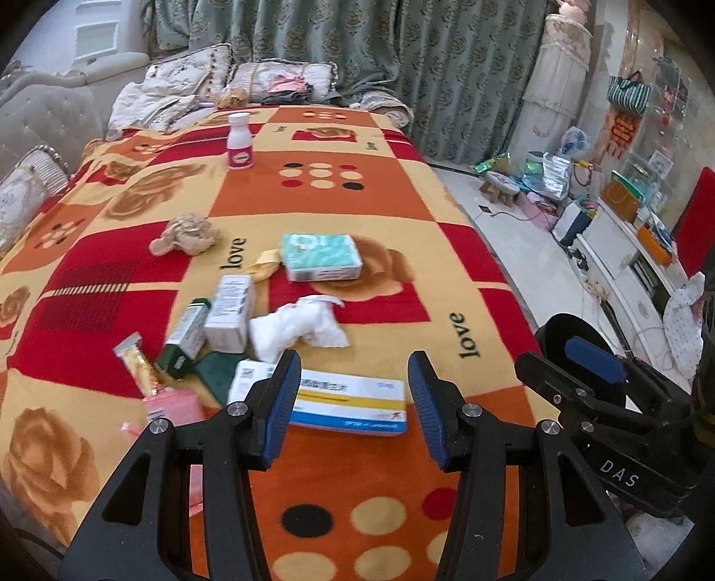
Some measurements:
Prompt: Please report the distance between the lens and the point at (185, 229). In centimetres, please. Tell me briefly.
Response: Roughly 26.3 cm.

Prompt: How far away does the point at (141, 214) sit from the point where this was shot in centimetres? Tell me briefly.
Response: Approximately 32.3 cm.

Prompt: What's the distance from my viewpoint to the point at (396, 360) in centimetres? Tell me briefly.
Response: 23.3 cm, roughly.

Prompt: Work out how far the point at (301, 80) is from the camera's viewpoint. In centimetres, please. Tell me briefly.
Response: Looks like 108.4 cm.

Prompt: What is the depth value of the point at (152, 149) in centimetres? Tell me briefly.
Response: Close to 67.4 cm.

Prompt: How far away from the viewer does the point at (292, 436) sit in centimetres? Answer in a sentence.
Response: The depth is 17.7 cm.

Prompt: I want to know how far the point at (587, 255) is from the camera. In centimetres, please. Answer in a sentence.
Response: It's roughly 125.2 cm from the lens.

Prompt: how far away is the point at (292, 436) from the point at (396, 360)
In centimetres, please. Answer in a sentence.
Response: That's roughly 10.8 cm.

